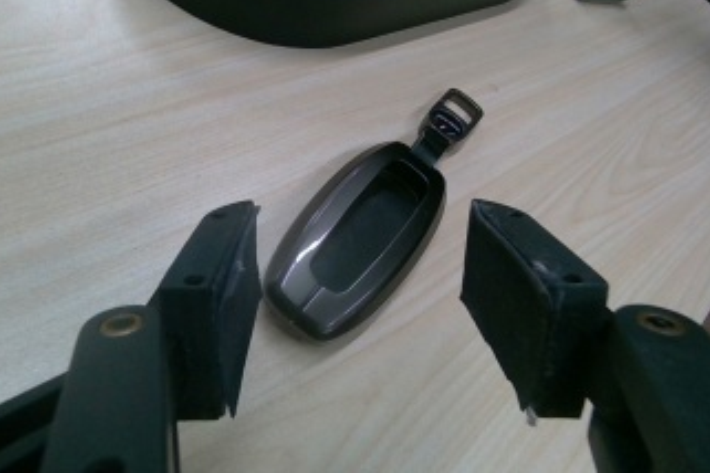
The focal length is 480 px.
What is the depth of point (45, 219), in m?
0.141
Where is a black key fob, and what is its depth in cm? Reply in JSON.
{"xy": [352, 244], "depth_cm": 16.1}
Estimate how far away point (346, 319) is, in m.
0.147
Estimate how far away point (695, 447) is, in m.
0.047
